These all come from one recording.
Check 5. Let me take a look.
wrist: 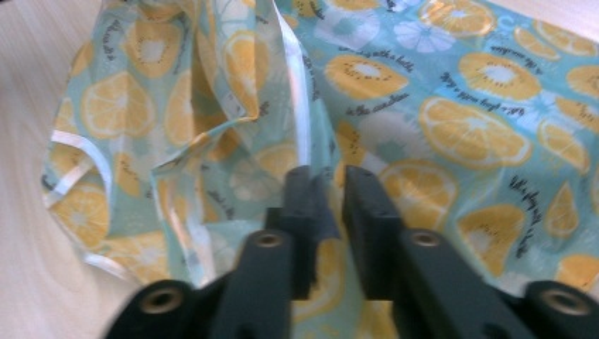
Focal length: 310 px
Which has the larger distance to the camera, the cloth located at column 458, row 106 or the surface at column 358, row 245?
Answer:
cloth located at column 458, row 106
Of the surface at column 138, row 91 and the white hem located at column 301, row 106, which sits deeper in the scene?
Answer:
surface at column 138, row 91
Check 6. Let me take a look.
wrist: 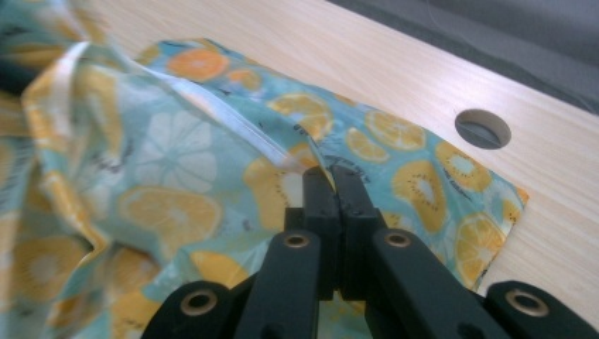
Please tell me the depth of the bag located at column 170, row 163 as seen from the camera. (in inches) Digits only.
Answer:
6.7
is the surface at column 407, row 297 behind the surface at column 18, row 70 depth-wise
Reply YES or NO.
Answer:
NO
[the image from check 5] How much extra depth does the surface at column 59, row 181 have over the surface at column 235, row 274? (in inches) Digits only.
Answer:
5.2
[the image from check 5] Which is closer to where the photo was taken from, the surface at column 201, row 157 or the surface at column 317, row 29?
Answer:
surface at column 201, row 157
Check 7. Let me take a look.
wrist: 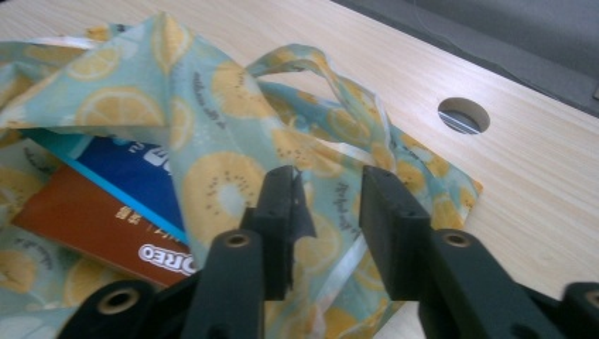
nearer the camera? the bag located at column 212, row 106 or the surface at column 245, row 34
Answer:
bag located at column 212, row 106
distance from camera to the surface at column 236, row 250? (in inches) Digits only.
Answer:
2.5
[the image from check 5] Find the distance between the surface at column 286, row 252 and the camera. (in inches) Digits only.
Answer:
2.6
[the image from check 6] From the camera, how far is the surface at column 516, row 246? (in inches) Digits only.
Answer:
8.8
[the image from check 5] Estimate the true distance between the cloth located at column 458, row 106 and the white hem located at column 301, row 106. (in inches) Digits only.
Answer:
3.8
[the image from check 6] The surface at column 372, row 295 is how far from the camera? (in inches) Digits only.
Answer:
2.9
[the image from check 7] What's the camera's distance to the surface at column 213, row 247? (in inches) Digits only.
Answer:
2.5
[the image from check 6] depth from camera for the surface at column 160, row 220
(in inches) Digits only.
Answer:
6.7
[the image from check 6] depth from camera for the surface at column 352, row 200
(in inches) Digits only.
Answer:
3.4
